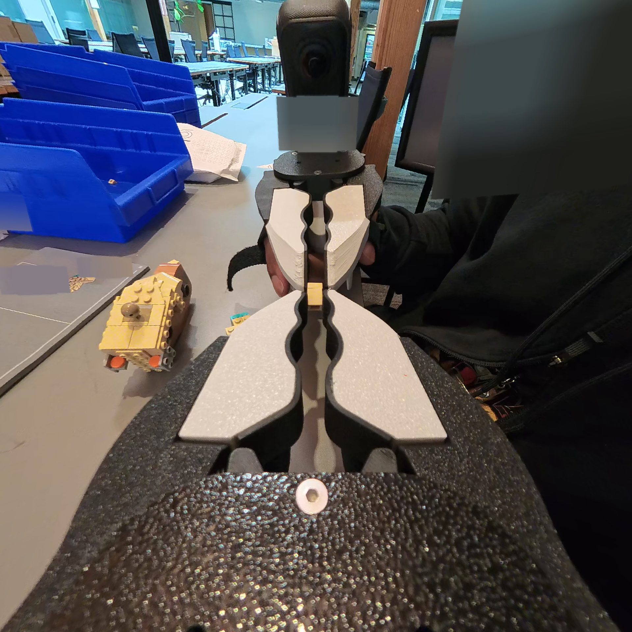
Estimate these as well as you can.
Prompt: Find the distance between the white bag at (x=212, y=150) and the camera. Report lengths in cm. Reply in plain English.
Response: From the viewpoint of this photo, the white bag at (x=212, y=150) is 48.8 cm away.

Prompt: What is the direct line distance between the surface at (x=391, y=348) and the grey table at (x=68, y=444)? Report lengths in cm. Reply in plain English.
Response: The straight-line distance between the surface at (x=391, y=348) and the grey table at (x=68, y=444) is 20.5 cm.

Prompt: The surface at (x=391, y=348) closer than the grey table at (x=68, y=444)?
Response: Yes

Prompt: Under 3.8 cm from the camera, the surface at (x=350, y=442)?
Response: No

